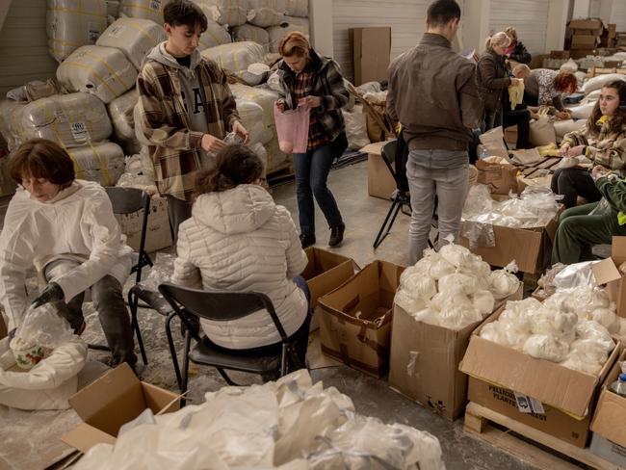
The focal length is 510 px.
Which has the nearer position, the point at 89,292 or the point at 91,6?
the point at 89,292

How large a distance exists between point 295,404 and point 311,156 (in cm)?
251

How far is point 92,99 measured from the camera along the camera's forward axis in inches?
184

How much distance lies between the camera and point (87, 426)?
1.61 meters

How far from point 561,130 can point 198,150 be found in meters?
4.78

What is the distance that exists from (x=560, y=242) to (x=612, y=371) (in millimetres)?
1299

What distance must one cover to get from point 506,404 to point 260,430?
3.95 ft

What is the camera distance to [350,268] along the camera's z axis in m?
2.79

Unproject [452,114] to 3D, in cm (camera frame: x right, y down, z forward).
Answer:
(69, -60, 251)

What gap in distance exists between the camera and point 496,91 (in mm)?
4934

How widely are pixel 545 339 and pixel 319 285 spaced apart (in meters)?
1.18

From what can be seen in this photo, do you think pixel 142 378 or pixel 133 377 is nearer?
pixel 133 377

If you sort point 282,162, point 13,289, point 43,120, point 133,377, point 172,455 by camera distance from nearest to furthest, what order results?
point 172,455
point 133,377
point 13,289
point 43,120
point 282,162

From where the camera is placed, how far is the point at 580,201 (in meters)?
3.61

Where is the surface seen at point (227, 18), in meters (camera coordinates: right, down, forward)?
(-0.92, -2.35, 5.52)

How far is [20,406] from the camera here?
6.74 ft

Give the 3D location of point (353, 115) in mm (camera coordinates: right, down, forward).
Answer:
(515, -1509, 6406)

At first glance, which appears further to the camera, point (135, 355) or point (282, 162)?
point (282, 162)

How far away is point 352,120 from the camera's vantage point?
6414mm

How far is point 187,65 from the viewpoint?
257cm

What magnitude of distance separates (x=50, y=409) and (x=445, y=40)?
2399mm

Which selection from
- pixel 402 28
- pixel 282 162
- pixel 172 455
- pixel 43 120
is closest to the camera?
pixel 172 455

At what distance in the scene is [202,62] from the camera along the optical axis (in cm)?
266
